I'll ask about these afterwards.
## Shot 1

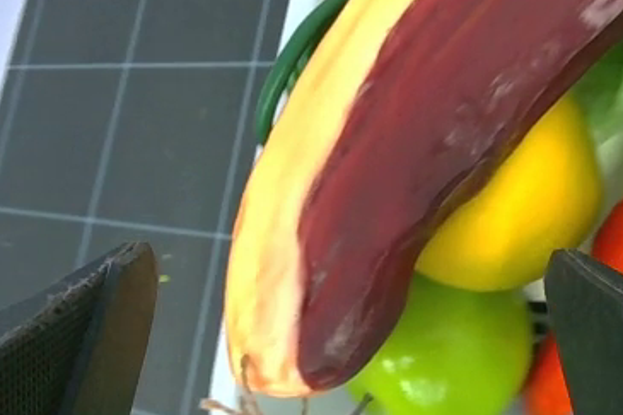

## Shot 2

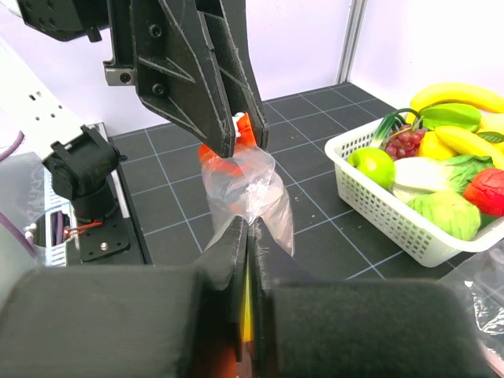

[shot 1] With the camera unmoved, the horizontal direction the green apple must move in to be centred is left.
